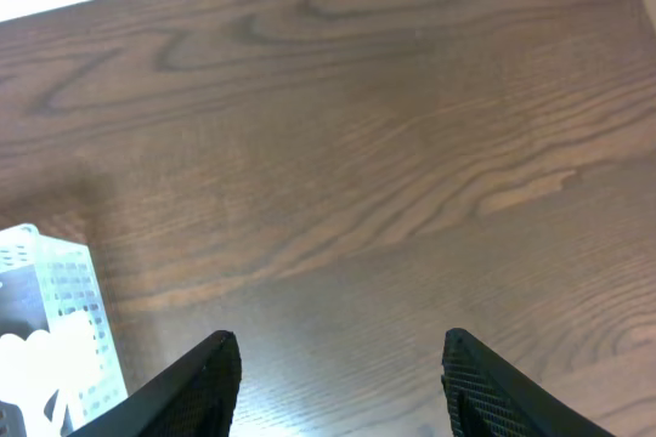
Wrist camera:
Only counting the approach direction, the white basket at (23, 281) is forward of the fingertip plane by 9.9 in.
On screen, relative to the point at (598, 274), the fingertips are lower.
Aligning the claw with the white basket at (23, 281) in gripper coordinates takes 12.2 in left and 5.8 in down.
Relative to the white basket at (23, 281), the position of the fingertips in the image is lower.
